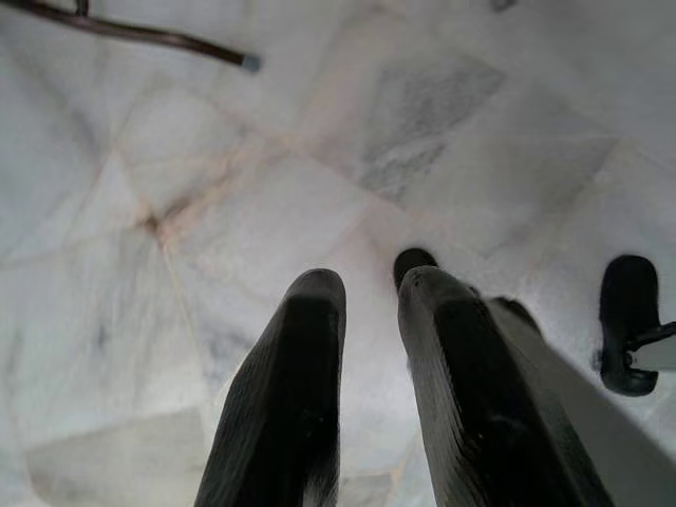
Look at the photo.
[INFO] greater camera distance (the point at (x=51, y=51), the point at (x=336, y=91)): point at (x=51, y=51)
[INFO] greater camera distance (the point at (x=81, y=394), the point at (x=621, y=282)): point at (x=81, y=394)
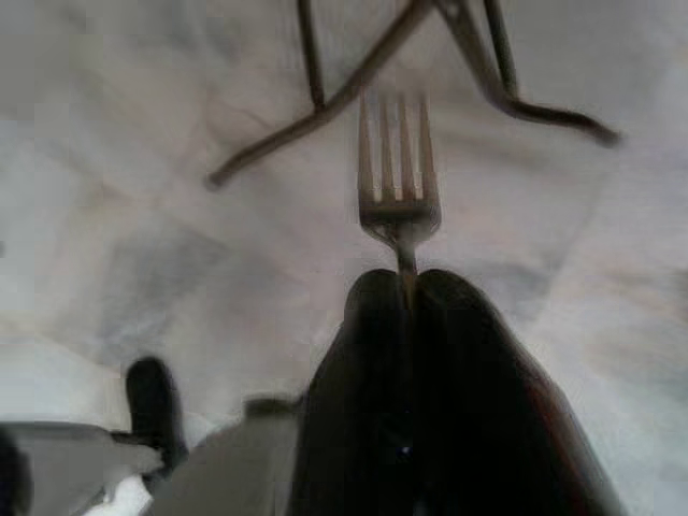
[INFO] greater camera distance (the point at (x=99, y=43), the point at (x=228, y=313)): point at (x=99, y=43)
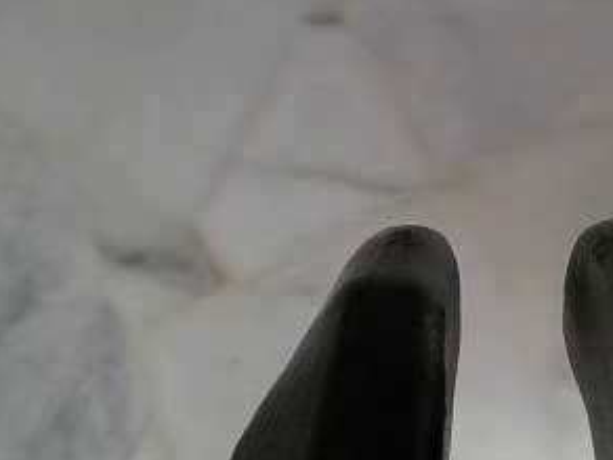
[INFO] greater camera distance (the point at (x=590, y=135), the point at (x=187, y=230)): point at (x=187, y=230)
